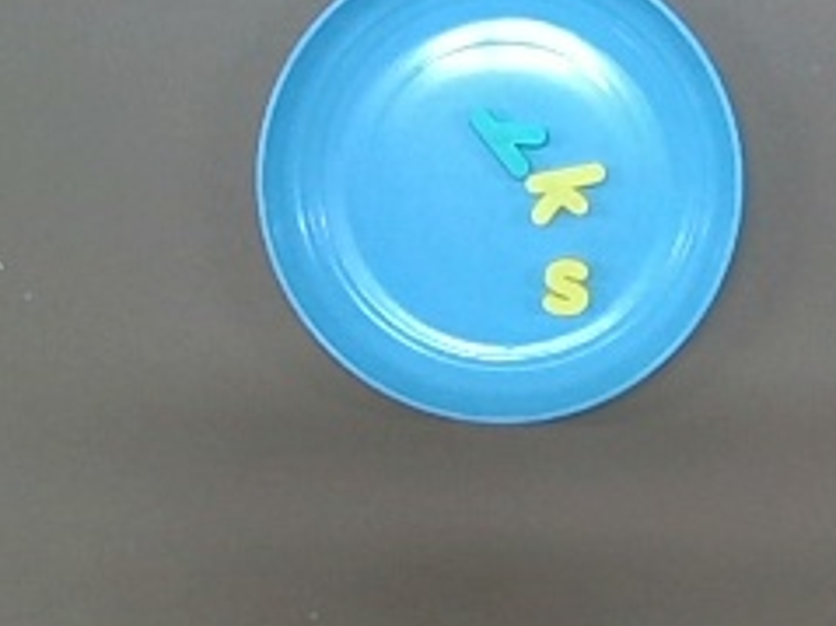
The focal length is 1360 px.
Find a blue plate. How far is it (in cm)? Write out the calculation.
Pixel: (494, 145)
Opposite edges: (257, 180), (739, 180)
Size in pixels = 739 − 257 = 482 px
True size ≈ 19.6 cm
Depth = focal length × true size / size in pixels = 1360 × 19.6 / 482 = 55.3 cm
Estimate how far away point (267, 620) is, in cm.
59.3
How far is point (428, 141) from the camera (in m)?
0.56
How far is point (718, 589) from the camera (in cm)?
59.7
